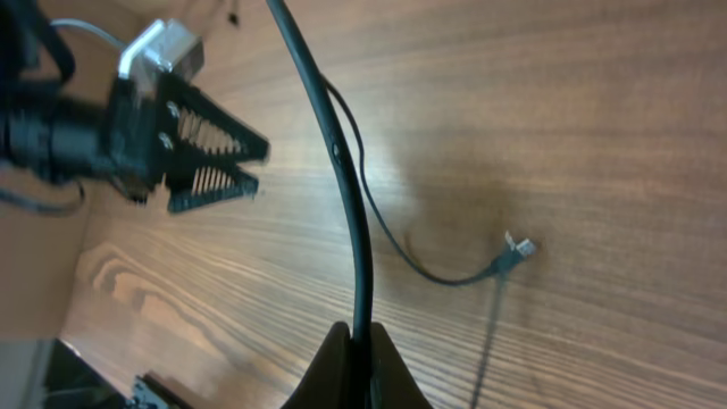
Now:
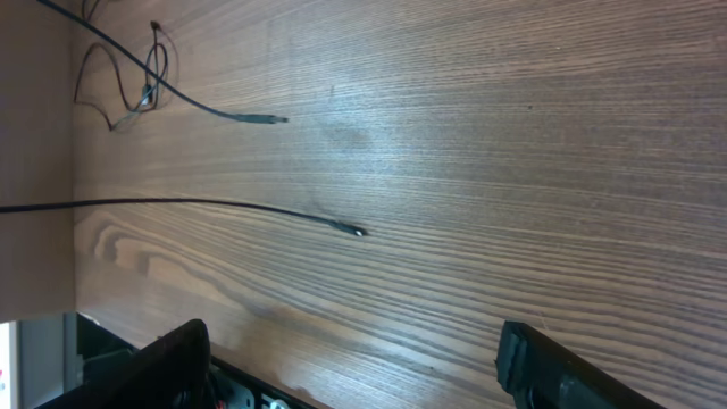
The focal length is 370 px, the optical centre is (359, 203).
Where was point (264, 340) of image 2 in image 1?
[239, 393]
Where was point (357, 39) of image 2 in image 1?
[366, 133]
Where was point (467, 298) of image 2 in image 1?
[433, 377]
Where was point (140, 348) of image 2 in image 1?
[116, 386]
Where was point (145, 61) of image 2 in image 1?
hidden
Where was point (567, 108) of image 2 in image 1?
[531, 219]
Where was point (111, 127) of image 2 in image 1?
hidden
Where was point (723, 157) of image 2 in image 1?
[651, 280]
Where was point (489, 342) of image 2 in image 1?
out of view
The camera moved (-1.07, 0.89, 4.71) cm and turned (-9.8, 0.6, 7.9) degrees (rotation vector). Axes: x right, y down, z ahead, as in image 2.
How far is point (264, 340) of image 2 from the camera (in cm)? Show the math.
In image 1: (239, 393)
Lens distortion: small
Corrected for the turn = (239, 393) rotated by (9.8, -0.6, -7.9) degrees = (265, 333)
Disparity in y = 333 - 340 = -7 px, too small to triangulate
Depth ≈ 46.8 cm
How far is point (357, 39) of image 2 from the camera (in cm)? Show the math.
In image 1: (366, 133)
Lens distortion: small
Corrected for the turn = (366, 133) rotated by (9.8, -0.6, -7.9) degrees = (348, 65)
Disparity in y = 65 - 39 = 26 px
Pixels from centre = 65 - 203 = -138 px
Depth = (focal length * move down - pixels from centre * move ahead) / disparity = (370 * 0.89 - (-138) * 4.71) / 26 = (329.3 - (-649.98)) / 26 = 979.28 / 26 = 37.7 cm
